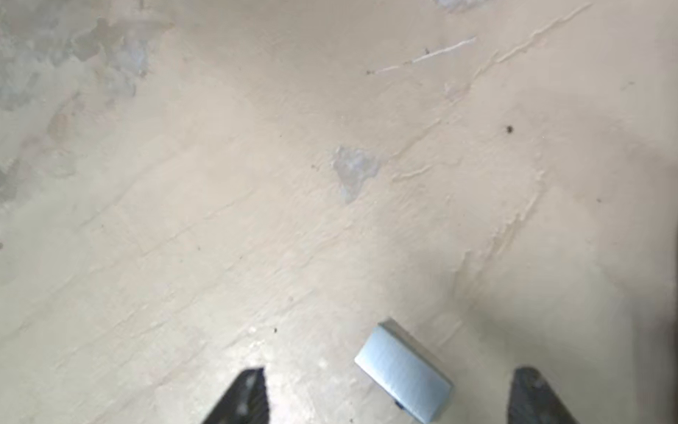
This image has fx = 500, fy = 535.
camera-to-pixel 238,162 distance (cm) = 18.4
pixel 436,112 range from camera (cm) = 16.3
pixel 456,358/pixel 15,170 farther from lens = pixel 15,170
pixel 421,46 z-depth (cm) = 16.8
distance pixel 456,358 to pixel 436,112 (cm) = 7.1
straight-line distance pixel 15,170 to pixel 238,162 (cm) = 10.0
